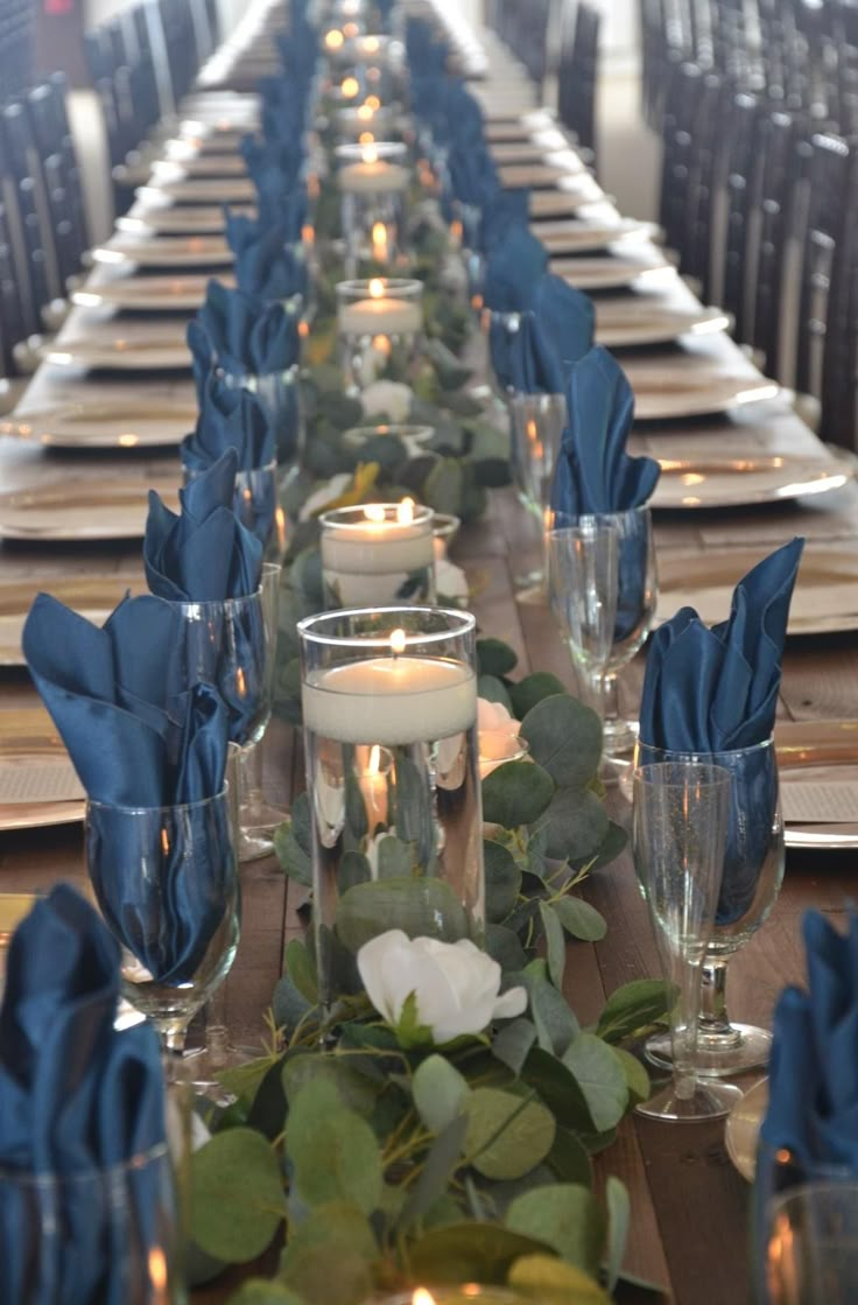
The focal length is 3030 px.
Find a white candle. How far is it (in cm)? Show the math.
Location: (392, 700)
Opposite edges: (303, 703), (476, 695)
Size in pixels = √((476 - 303)² + (703 - 695)²) = 173 px
True size ≈ 8.3 cm
Depth = focal length · true size / size in pixels = 3030 · 8.3 / 173 = 145.4 cm
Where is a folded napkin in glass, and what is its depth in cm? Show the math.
Location: (729, 709)
Opposite edges: (726, 923), (758, 562)
Size in pixels = √((758 - 726)² + (923 - 562)²) = 362 px
True size ≈ 18.4 cm
Depth = focal length · true size / size in pixels = 3030 · 18.4 / 362 = 154.0 cm
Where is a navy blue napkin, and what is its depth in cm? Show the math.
Location: (139, 769)
Opposite edges: (107, 621), (190, 975)
Size in pixels = √((190 - 107)² + (975 - 621)²) = 364 px
True size ≈ 17.2 cm
Depth = focal length · true size / size in pixels = 3030 · 17.2 / 364 = 143.2 cm
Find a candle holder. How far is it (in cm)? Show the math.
Location: (420, 767)
Opposite edges: (358, 990), (393, 607)
Size in pixels = √((393 - 358)² + (990 - 607)²) = 385 px
True size ≈ 18.5 cm
Depth = focal length · true size / size in pixels = 3030 · 18.5 / 385 = 145.6 cm
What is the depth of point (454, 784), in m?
1.470
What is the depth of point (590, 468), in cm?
197.1
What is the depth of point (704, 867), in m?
1.437
